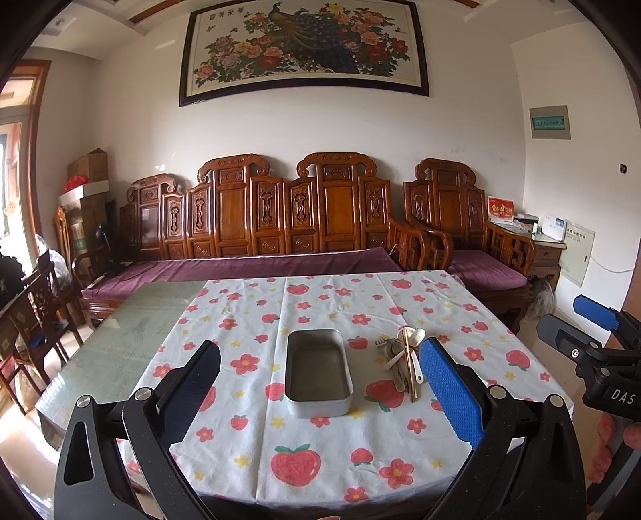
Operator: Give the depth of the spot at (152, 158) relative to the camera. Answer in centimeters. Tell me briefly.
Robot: From where the picture was taken, the spot at (152, 158) is about 142.0 cm away.
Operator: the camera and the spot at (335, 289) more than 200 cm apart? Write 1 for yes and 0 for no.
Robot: 0
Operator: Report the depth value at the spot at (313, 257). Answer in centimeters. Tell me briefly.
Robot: The spot at (313, 257) has a depth from the camera of 146.9 cm.
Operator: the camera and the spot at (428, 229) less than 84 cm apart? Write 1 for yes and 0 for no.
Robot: 0
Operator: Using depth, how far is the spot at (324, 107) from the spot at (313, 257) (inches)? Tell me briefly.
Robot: Taking depth into account, the spot at (324, 107) and the spot at (313, 257) are 40.1 in apart.
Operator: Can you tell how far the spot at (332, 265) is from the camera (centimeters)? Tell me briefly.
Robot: From the lens, the spot at (332, 265) is about 135.3 cm away.
